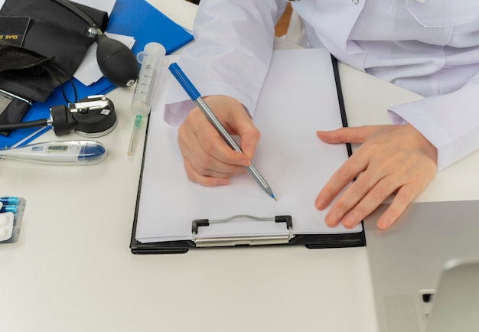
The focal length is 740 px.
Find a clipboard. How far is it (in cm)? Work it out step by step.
Pixel: (247, 187)
Edge pixels: (132, 251), (343, 111)
Apparent size = √((343 − 132)² + (251 − 111)²) = 253 px
Physical size ≈ 25.7 cm
Depth = focal length × physical size ÷ apparent size = 740 × 25.7 ÷ 253 = 75.2 cm
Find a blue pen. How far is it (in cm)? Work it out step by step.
Pixel: (216, 122)
Edge pixels: (171, 64), (275, 199)
Apparent size = √((275 − 171)² + (199 − 64)²) = 170 px
Physical size ≈ 17.9 cm
Depth = focal length × physical size ÷ apparent size = 740 × 17.9 ÷ 170 = 77.9 cm
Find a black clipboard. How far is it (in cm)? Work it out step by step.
Pixel: (291, 241)
Edge pixels: (130, 248), (350, 154)
Apparent size = √((350 − 130)² + (248 − 154)²) = 239 px
Physical size ≈ 23.5 cm
Depth = focal length × physical size ÷ apparent size = 740 × 23.5 ÷ 239 = 72.8 cm
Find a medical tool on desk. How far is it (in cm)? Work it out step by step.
Pixel: (145, 85)
Edge pixels: (129, 155), (156, 43)
Apparent size = √((156 − 129)² + (155 − 43)²) = 115 px
Physical size ≈ 13.5 cm
Depth = focal length × physical size ÷ apparent size = 740 × 13.5 ÷ 115 = 86.9 cm
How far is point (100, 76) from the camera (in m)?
0.879
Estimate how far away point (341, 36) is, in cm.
84.9
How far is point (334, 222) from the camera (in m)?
0.731
